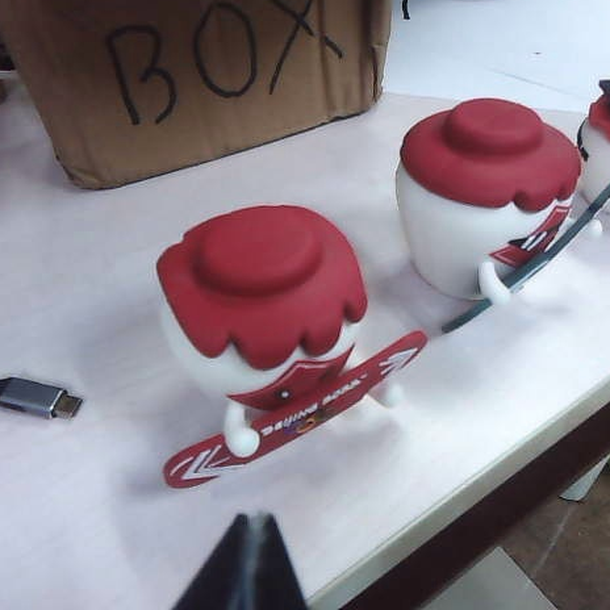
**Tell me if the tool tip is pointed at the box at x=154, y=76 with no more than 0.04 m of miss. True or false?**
false

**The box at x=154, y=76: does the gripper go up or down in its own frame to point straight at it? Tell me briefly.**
The gripper should go up.

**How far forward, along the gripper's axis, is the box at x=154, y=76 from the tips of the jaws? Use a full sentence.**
For the fingertips to be even with the box at x=154, y=76, the arm must advance 23.9 cm.

